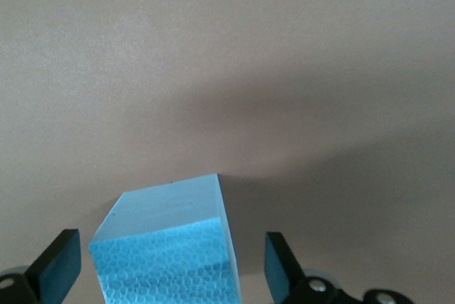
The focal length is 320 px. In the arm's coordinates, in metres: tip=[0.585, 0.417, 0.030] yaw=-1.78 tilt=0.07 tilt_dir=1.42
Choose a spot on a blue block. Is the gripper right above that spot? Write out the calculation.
Blue block: at (170, 261)
Going straight down, the gripper lands at: (175, 238)
Gap right in the picture ~ 0.001 m
Gap up in the picture ~ 0.004 m
Picture right, in the arm's axes = (cos(yaw), sin(yaw)) = (cos(-1.78), sin(-1.78)) = (-0.208, -0.978)
Picture up, in the arm's axes = (-sin(yaw), cos(yaw)) = (0.978, -0.208)
Move = gap right * picture right + gap up * picture up = 0.001 * (-0.208, -0.978) + 0.004 * (0.978, -0.208) = (0.004, -0.002) m
Goal = tip + move = (0.585, 0.417) + (0.004, -0.002) = (0.589, 0.415) m
Length of the move = sqrt(0.004**2 + (-0.002)**2) = 0.004 m
Lined up (within 0.02 m)? 0.004 < 0.02, so yes
